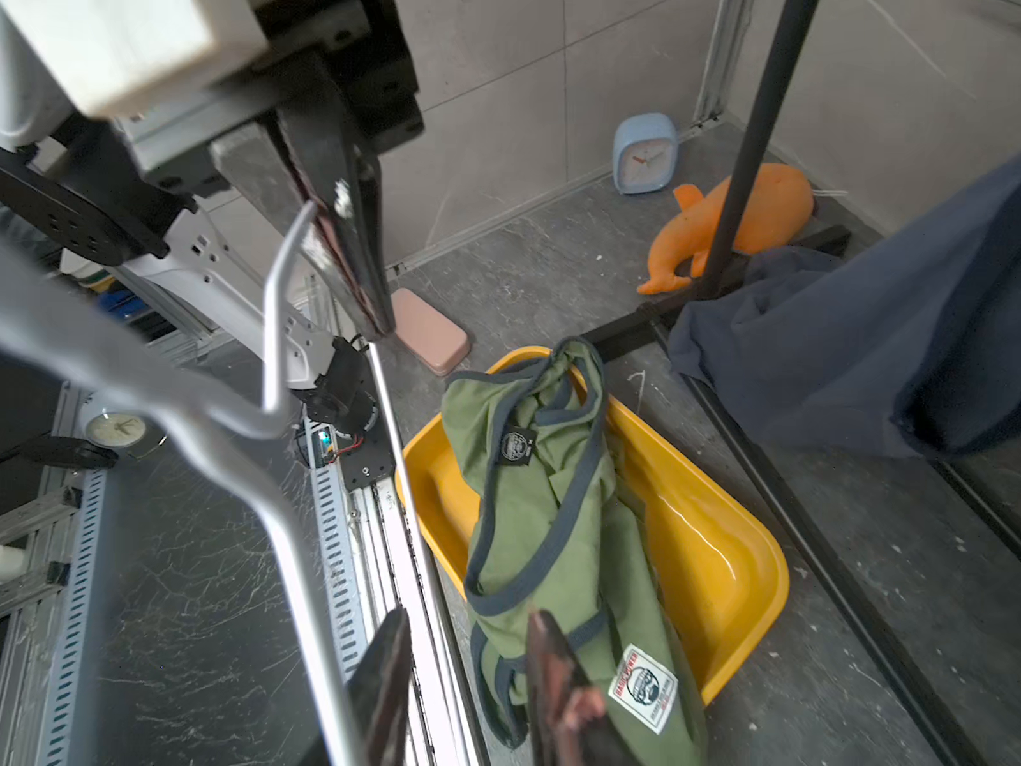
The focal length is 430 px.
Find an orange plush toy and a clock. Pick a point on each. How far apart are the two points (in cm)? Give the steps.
Orange plush toy: pixel (775, 216), depth: about 54.4 cm
Clock: pixel (647, 142), depth: about 64.1 cm
Difference in the image plane: about 18.6 cm
Depth difference = 64.1 - 54.4 = 9.7 cm
Straight-line distance = sqrt(difference in the image plane^2 + depth difference^2) = sqrt(18.6^2 + 9.7^2) = 21.0 cm
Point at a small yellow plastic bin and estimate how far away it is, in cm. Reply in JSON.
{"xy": [715, 554], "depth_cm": 44.1}
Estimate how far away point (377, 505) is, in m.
0.562
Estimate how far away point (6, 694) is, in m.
0.551
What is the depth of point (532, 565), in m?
0.353
